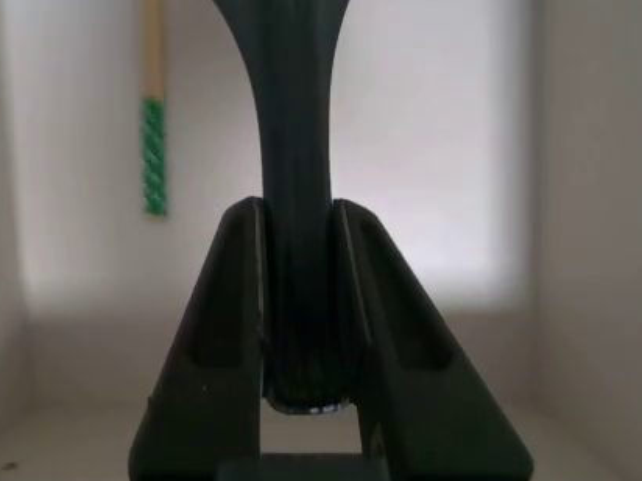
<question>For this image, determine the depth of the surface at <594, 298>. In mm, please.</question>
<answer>Roughly 291 mm.</answer>
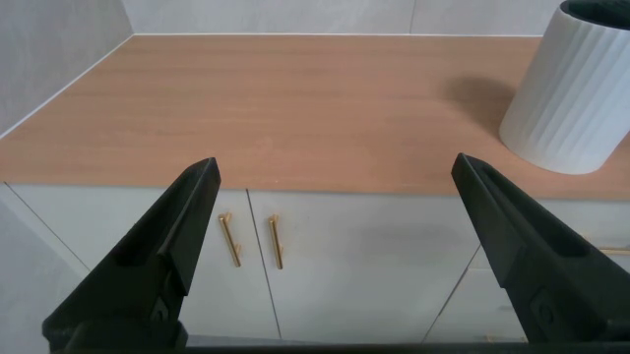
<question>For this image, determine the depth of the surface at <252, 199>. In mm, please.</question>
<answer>Roughly 497 mm.</answer>
